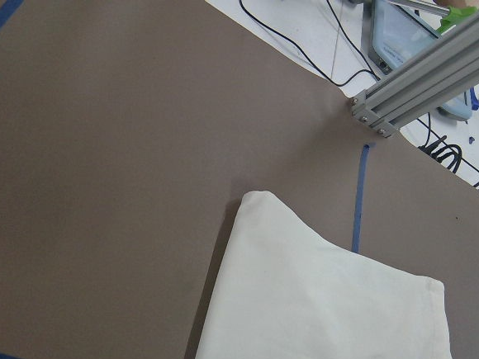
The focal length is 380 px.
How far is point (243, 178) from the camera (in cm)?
37.8
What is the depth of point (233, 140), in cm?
38.8
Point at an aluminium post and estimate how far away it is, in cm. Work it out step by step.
Pixel: (429, 66)
Edge pixels: (421, 53), (452, 98)
Size in pixels = sqrt((452 - 421)**2 + (98 - 53)**2) = 55 px
Actual size ~ 6.4 cm
Depth = focal length * actual size / size in pixels = 380 * 6.4 / 55 = 44.2 cm
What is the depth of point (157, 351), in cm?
28.3
